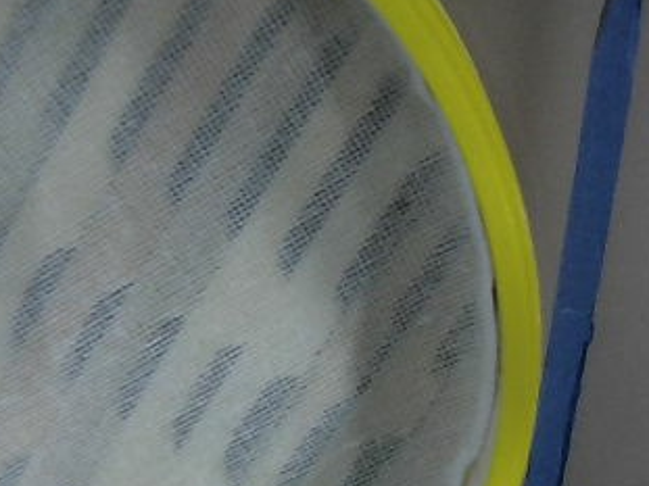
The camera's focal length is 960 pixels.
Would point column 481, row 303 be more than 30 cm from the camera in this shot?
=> No
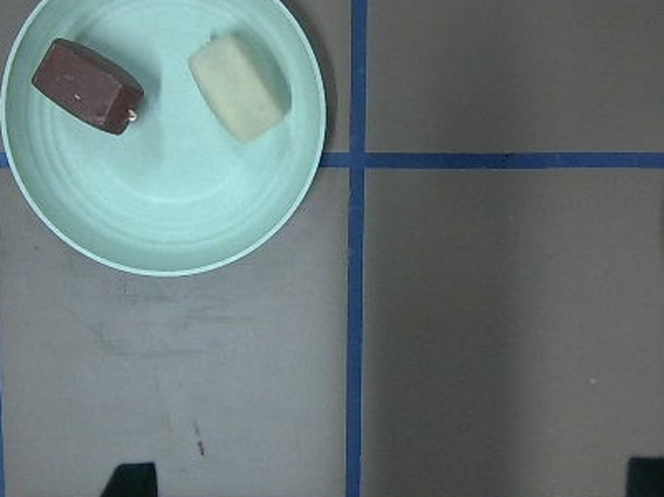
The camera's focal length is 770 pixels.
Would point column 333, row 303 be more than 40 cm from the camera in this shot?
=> Yes
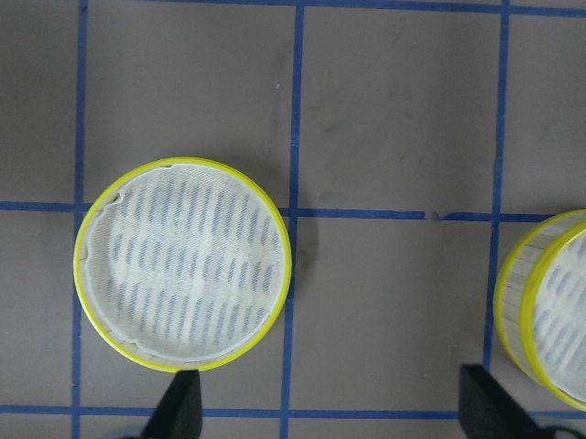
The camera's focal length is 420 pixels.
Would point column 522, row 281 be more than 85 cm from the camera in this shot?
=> No
